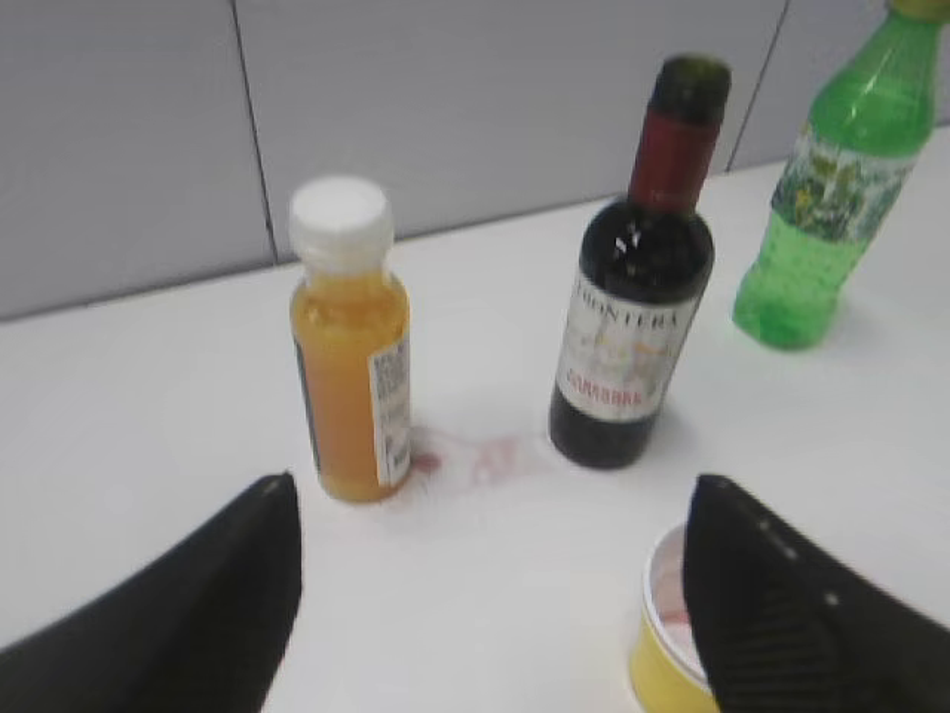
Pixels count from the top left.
the bottle at <644, 266> measured width: 5.7 cm
the bottle at <644, 266> z distance from camera: 30.9 cm
